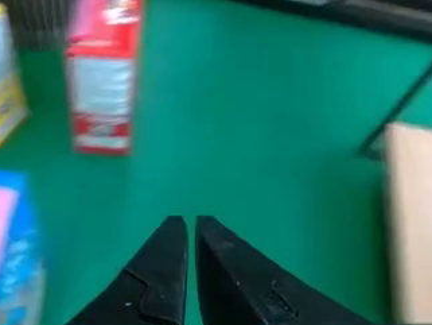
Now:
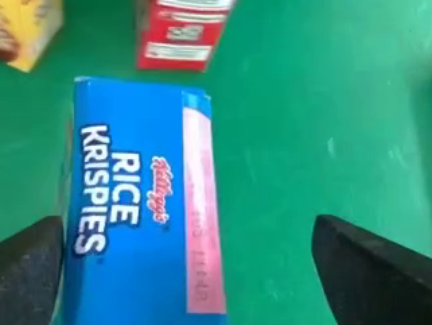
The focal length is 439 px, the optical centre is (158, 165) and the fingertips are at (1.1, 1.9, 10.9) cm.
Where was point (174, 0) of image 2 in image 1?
[86, 109]
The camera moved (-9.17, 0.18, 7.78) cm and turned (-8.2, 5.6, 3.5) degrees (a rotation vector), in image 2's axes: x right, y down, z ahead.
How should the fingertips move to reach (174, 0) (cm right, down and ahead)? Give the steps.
In image 1: (86, 109)
Lens distortion: small
With the camera's turn undone = (86, 109) rotated by (8.2, -5.6, -3.5) degrees = (33, 48)
Shift in x = 33 - 174 = -141 px
Pixels from centre = 33 - 158 = -125 px
Depth = (focal length × move right - pixels from centre × move ahead) / shift = (439 × (-9.17) - (-125) × 7.78) / (-141) = (-4025.63 - (-972.5)) / (-141) = -3053.13 / (-141) = 21.7 cm
Right of the camera = (x - centre x) × depth / focal length = (174 - 158) × 21.7 / 439 = 0.8 cm
Down from the camera = (y - centre y) × depth / focal length = (0 - 165) × 21.7 / 439 = -8.2 cm
From the fingertips = (right, down, depth) - fingertips = (0.8, -8.2, 21.7) - (1.1, 1.9, 10.9) = (-0.3, -10.1, 10.8) cm
Would closing now pinch that exact spot? no
